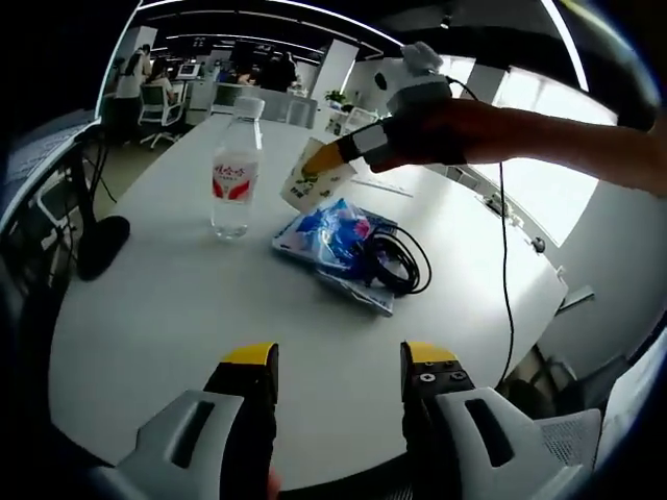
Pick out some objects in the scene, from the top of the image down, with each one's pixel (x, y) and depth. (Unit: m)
white office chair: [224, 97]; 1.753 m
green potted plant: [336, 99]; 3.133 m
white office chair: [298, 110]; 0.977 m
white office chair: [357, 118]; 3.011 m
clear plastic water bottle: [237, 160]; 0.194 m
blue plastic package: [325, 238]; 0.284 m
coiled black cable: [381, 247]; 0.336 m

